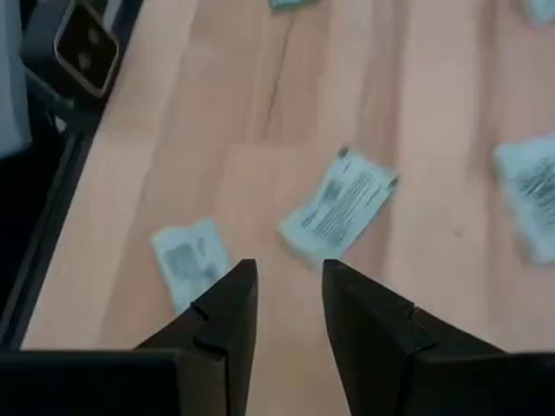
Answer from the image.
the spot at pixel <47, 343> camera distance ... 19.2 centimetres
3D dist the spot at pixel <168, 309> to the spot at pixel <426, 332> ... 15.2 centimetres
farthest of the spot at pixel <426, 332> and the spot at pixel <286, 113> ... the spot at pixel <286, 113>
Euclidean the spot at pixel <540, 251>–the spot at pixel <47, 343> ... 24.8 centimetres
